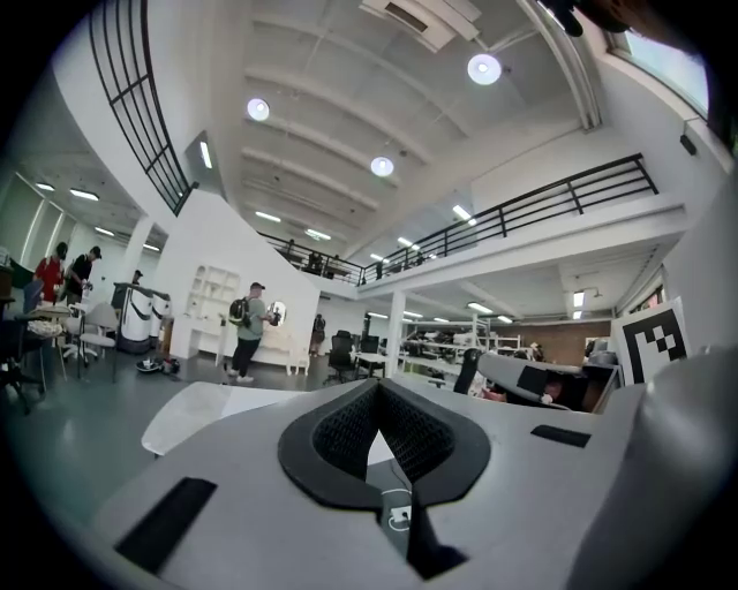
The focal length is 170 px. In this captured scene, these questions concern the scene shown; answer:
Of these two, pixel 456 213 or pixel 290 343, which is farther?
pixel 456 213

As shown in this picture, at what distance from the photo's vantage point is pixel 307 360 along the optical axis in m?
3.570

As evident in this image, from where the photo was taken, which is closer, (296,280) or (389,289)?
(296,280)

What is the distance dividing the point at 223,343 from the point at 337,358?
234.9 centimetres

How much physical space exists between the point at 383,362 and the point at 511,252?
290.9cm

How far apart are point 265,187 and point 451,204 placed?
6.938 m

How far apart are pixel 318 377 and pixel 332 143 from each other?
609.7 centimetres

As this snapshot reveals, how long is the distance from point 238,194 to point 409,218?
662.4 cm

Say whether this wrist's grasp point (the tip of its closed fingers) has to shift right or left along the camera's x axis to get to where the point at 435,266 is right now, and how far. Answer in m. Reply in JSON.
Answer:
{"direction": "right", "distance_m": 1.251}

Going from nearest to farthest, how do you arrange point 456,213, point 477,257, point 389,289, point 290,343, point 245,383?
point 245,383
point 477,257
point 290,343
point 389,289
point 456,213

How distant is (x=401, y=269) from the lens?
5.097m

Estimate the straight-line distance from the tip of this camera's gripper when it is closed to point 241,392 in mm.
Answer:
1049

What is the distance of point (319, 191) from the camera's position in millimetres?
5819

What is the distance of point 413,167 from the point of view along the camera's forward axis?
4.628 metres

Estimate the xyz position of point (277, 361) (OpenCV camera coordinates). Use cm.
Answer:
(-214.7, 152.2, 346.6)

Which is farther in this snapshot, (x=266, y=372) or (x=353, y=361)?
(x=353, y=361)

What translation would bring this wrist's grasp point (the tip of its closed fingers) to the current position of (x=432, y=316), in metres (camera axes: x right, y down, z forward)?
(2.307, 0.846, 6.453)

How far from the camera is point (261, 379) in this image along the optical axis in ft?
8.261

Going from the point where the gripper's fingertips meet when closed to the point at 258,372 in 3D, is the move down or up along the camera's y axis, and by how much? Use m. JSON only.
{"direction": "down", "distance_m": 1.459}

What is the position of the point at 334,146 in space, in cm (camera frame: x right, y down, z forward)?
(-109.0, -415.5, 402.4)

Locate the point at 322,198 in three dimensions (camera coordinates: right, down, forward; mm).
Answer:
(-1996, -3696, 6173)

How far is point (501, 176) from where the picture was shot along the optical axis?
2678mm

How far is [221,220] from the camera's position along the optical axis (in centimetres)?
299.4

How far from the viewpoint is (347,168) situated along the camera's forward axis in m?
4.912

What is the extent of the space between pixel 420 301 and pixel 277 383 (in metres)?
4.285

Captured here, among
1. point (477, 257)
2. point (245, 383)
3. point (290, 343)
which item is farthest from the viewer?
point (290, 343)

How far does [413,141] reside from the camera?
3.751 m
